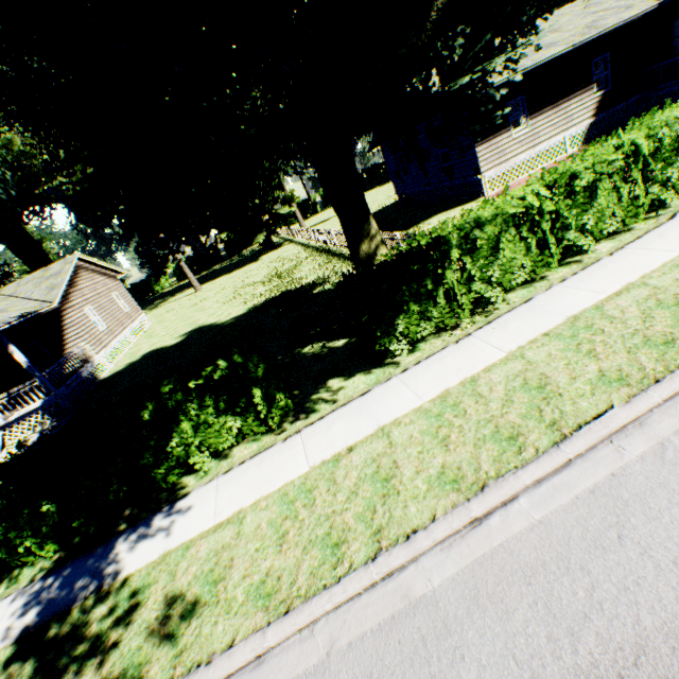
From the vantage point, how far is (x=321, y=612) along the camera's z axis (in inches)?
148

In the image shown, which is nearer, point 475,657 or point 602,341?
point 475,657

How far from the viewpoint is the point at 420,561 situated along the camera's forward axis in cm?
382

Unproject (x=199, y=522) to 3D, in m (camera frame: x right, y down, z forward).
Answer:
(-2.34, 3.07, 5.70)

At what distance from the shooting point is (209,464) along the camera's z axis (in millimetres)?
6809

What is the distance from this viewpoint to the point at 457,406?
5.46 m

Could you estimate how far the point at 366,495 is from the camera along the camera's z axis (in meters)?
4.73

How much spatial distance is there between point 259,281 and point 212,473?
19.0 m

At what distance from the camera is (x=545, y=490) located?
3.91 metres

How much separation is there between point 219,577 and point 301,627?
1.51 meters

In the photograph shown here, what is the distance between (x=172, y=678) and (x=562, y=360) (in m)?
6.57

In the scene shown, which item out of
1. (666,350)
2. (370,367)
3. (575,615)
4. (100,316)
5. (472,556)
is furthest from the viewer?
(100,316)

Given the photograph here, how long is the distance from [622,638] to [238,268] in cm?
3873

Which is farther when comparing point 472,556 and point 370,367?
point 370,367

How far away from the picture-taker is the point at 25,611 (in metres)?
5.63

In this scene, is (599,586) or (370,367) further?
(370,367)

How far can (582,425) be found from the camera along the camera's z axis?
4262mm

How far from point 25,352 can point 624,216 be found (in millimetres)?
37680

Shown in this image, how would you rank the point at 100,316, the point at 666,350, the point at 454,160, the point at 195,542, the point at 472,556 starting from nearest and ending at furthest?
1. the point at 472,556
2. the point at 666,350
3. the point at 195,542
4. the point at 454,160
5. the point at 100,316

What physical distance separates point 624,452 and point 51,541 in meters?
9.59

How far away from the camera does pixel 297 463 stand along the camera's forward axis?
5.93 m

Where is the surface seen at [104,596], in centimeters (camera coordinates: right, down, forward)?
(-359, 393, 518)

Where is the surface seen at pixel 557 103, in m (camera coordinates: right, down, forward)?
(10.72, -11.60, 16.69)
